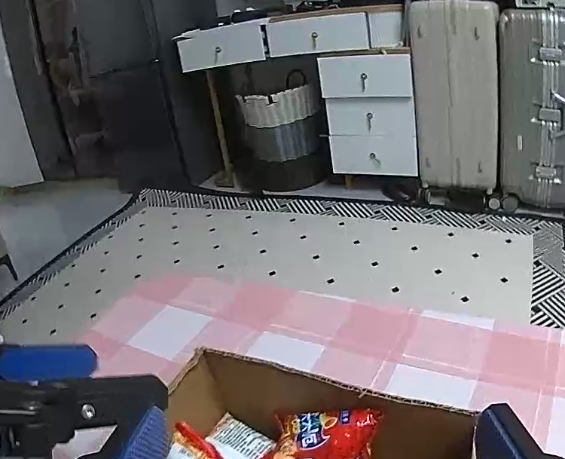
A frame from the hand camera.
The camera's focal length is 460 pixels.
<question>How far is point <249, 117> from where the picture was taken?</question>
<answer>7.5 ft.</answer>
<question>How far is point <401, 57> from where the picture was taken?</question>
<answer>5.9 ft.</answer>
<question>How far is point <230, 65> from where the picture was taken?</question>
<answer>7.1 ft.</answer>
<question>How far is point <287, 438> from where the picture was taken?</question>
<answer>1.0 ft.</answer>
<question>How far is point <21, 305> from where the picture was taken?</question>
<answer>6.2 ft.</answer>
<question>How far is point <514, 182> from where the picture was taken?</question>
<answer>5.9 ft.</answer>
